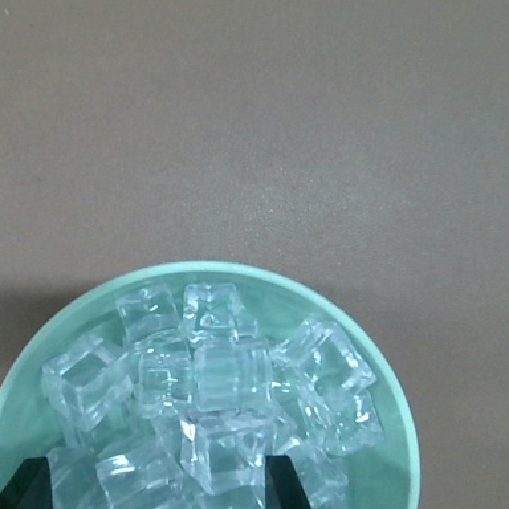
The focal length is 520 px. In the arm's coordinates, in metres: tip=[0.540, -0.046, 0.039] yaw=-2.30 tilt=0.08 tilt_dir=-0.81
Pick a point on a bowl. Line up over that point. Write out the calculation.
Bowl: at (16, 408)
Spot straight below the gripper: (158, 472)
Offset right in the picture ≈ -0.044 m
Offset up in the picture ≈ 0.024 m
Picture right, in the arm's axes = (cos(yaw), sin(yaw)) = (cos(-2.30), sin(-2.30)) = (-0.666, -0.746)
Picture up, in the arm's axes = (-sin(yaw), cos(yaw)) = (0.746, -0.666)
Move = offset right × picture right + offset up × picture up = -0.044 × (-0.666, -0.746) + 0.024 × (0.746, -0.666) = (0.047, 0.017) m
Goal = tip + move = (0.540, -0.046) + (0.047, 0.017) = (0.587, -0.029) m
Length of the move = √(0.047² + 0.017²) = 0.050 m
Lined up before the move (within 0.02 m)? 0.050 ≥ 0.02, so no
